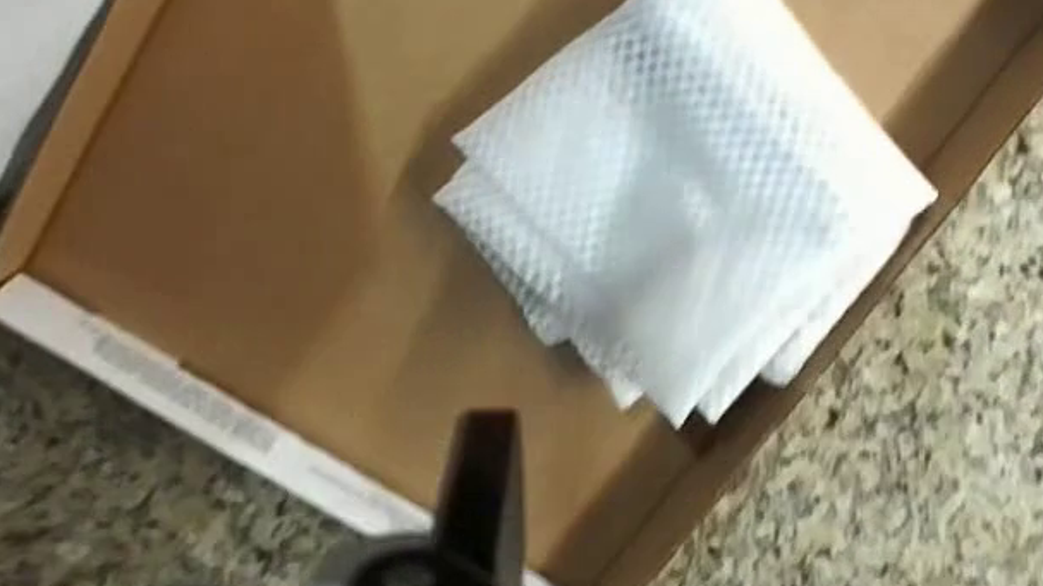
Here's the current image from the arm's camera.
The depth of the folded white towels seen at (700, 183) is 20.6 inches.
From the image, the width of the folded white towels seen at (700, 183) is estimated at 6.8 inches.
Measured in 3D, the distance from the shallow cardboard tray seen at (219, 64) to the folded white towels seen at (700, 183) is 8.4 inches.
